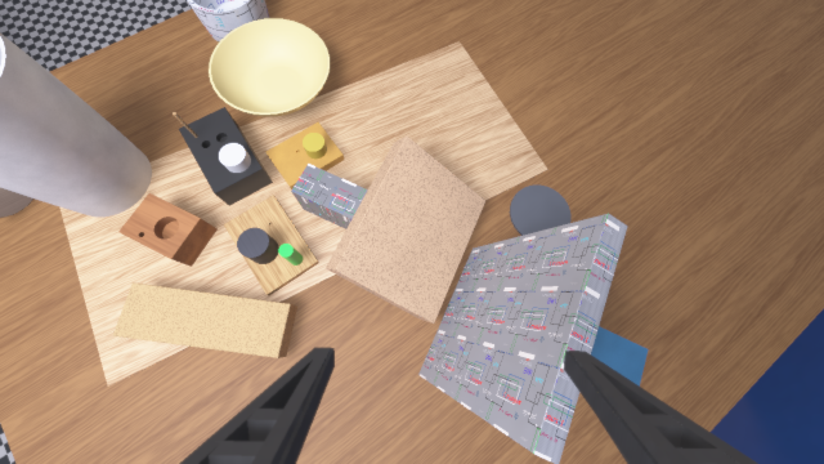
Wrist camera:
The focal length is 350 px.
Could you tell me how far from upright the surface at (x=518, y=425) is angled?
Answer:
16 deg.
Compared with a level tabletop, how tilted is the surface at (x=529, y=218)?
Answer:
0 deg.
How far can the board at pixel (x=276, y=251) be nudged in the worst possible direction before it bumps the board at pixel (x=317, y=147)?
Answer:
2.3 cm.
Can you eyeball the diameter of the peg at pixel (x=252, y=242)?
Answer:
3.6 cm.
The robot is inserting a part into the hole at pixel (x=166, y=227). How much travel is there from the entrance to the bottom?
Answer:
1.6 cm.
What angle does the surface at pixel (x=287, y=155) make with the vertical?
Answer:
90 deg.
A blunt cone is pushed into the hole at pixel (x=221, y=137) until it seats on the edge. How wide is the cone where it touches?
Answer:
1.4 cm.
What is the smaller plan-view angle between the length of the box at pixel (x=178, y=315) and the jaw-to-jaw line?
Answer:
7 deg.
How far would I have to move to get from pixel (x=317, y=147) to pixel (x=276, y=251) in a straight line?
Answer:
14.6 cm.
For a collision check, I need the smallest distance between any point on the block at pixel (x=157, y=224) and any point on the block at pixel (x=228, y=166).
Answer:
3.4 cm.
